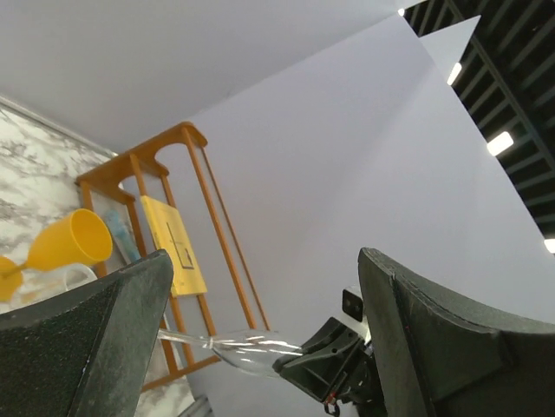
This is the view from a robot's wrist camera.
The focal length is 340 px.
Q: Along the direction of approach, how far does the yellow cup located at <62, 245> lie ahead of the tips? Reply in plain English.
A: The approach-axis offset between the TCP and the yellow cup located at <62, 245> is 7.2 in.
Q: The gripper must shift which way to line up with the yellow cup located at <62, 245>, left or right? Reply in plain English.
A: The side of the gripper that the yellow cup located at <62, 245> is on is the left.
